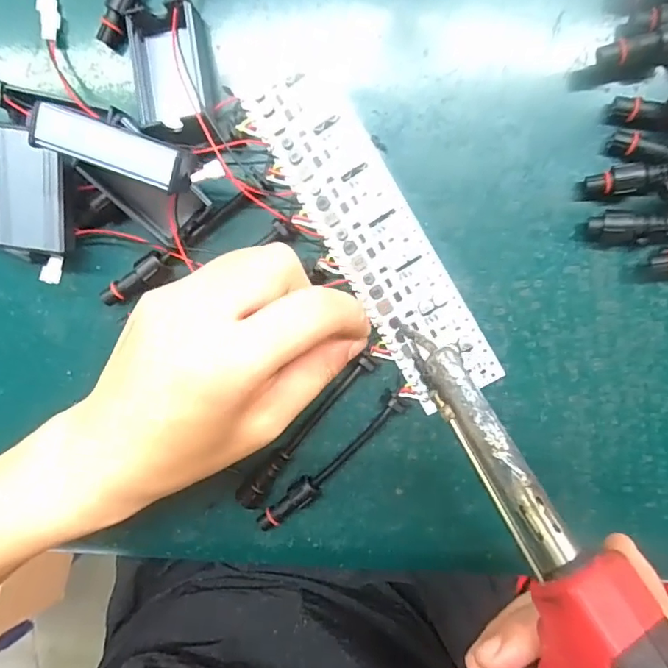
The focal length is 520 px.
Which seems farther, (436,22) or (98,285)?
(98,285)

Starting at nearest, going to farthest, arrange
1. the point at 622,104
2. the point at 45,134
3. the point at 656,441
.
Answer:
the point at 45,134 < the point at 622,104 < the point at 656,441

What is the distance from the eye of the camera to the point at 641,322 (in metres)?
0.237

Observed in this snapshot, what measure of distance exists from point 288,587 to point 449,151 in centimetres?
28.8

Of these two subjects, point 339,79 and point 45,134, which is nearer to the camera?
point 45,134

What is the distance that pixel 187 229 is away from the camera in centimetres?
23.9

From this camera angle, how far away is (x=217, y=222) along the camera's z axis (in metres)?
0.243

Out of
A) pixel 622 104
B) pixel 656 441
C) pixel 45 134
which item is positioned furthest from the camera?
pixel 656 441

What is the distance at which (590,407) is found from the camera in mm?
244

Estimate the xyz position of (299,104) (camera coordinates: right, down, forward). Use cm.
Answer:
(-1.5, -10.3, 23.0)

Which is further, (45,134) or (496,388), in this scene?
(496,388)

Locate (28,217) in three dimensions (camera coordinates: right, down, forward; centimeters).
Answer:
(-13.2, -5.0, 22.3)

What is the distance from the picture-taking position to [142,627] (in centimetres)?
35.6

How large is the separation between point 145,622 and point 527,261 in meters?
0.343

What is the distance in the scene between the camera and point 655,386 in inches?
9.47

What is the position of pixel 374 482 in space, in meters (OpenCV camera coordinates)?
(0.020, 0.074, 0.258)

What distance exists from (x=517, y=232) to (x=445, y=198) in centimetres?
3.6

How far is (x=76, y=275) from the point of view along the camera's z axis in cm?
25.1

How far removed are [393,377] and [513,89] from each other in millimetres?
139

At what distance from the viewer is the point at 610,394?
0.243 m

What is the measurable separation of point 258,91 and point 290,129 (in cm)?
2.1

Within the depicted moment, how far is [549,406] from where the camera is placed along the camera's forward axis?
0.246 metres

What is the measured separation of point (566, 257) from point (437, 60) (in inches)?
4.15
